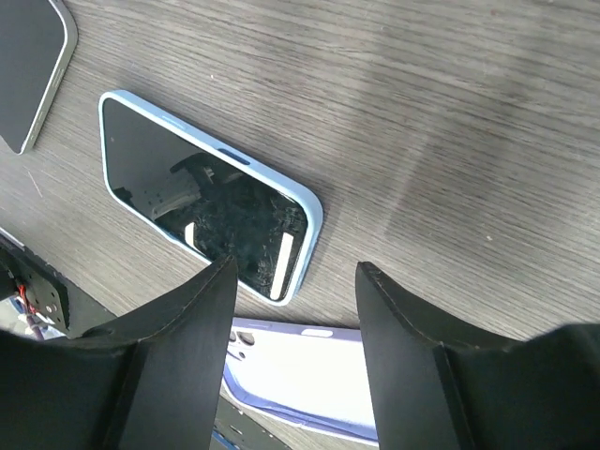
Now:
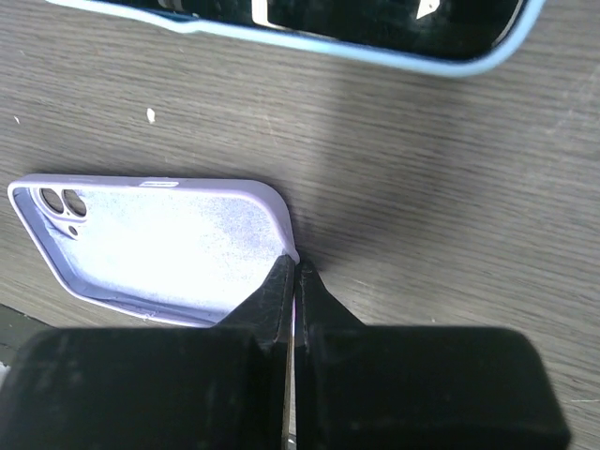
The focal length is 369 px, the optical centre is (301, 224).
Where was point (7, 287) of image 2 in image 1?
[120, 300]
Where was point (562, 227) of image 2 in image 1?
out of view
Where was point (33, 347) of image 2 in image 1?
on the gripper
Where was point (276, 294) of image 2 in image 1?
on the gripper
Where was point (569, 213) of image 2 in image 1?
out of view
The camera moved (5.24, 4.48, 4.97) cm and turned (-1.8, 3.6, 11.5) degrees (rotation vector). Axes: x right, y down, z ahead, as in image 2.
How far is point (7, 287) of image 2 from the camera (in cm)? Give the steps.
Match in image 1: (120, 300)
Lens distortion: small
Without the rotation = (120, 300) rotated by (1.8, -3.6, -11.5) degrees = (110, 328)
Shift in x = 110 − 7 = 103 px
Pixels from centre = 110 − 301 = -191 px
Depth = (focal length × move right − pixels from centre × move ahead) / shift = (369 × 5.24 − (-191) × 4.97) / 103 = (1933.56 − (-949.27)) / 103 = 2882.83 / 103 = 28.0 cm
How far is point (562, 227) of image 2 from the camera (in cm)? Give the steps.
Match in image 1: out of view, so can't triangulate
Depth ≈ 10.7 cm
